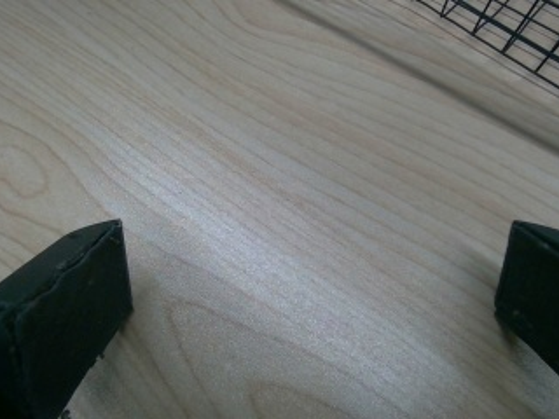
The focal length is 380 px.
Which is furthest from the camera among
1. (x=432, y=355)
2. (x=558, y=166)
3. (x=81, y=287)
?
(x=558, y=166)

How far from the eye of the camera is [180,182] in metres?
0.112

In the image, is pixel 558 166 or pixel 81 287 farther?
pixel 558 166

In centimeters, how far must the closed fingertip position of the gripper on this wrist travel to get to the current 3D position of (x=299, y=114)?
3.9

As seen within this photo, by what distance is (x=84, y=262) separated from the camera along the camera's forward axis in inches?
2.69

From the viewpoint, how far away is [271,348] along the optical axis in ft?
0.300

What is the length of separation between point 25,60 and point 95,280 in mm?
109

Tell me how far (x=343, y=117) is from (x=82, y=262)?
8.7cm

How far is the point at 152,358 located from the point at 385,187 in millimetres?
77

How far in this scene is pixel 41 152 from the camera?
118 millimetres

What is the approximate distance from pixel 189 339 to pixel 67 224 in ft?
0.161

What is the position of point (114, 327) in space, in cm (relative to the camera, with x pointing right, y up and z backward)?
(-3.4, -2.4, -7.7)

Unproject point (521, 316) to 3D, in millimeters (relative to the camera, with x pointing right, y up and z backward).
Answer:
(49, -22, -77)

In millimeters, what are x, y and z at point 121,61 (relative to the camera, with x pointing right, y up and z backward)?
(-56, 53, -135)

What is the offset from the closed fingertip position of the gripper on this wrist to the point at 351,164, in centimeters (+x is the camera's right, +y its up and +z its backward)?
(1.3, 2.0, -0.2)

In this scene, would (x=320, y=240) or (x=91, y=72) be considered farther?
(x=91, y=72)

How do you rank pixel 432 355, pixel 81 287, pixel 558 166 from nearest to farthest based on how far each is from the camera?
1. pixel 81 287
2. pixel 432 355
3. pixel 558 166

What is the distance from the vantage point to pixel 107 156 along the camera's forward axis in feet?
0.383

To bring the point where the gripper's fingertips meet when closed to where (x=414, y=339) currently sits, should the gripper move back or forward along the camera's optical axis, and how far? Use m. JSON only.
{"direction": "back", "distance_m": 0.021}

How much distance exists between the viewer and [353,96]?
12.6 centimetres

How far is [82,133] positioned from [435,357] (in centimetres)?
12.0

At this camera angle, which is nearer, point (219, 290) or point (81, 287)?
point (81, 287)

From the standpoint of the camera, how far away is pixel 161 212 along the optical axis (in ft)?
0.355

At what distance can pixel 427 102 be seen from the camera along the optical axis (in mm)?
125

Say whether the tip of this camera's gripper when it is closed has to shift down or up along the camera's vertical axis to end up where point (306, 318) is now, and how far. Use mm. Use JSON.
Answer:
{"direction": "down", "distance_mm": 21}

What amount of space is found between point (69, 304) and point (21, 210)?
0.061 m

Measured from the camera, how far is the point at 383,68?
132 mm
